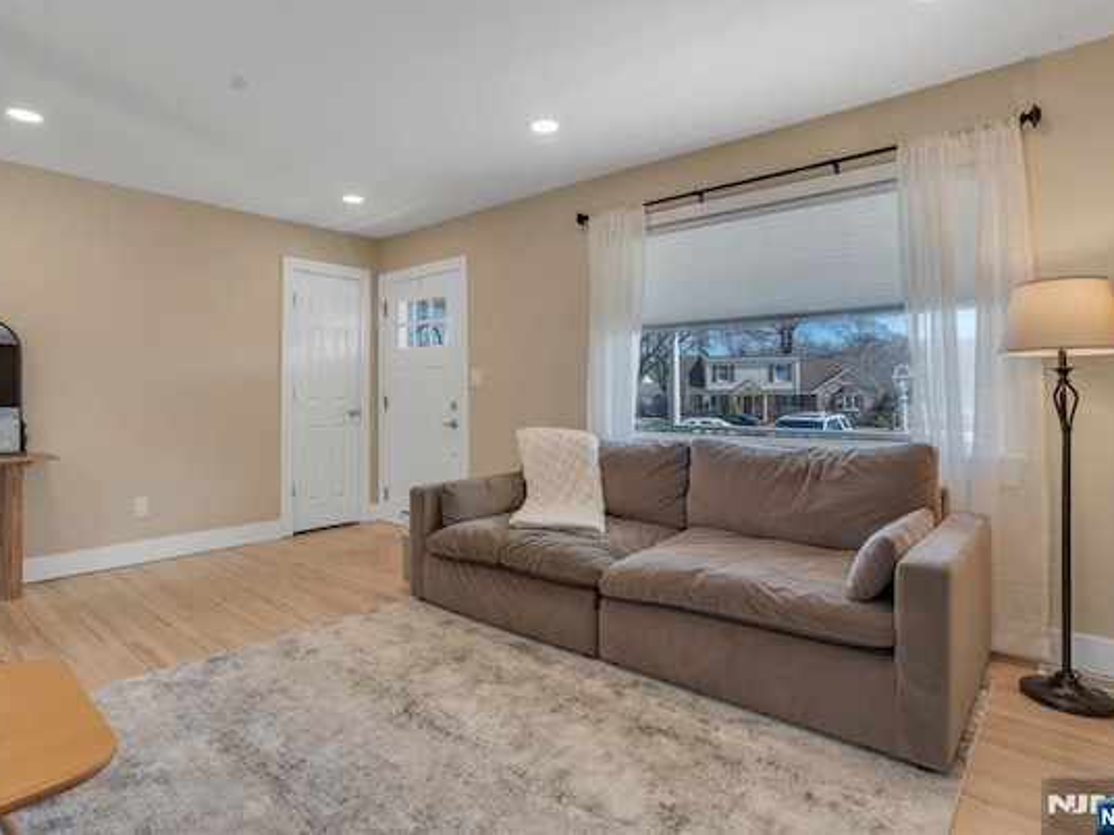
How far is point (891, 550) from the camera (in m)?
1.920
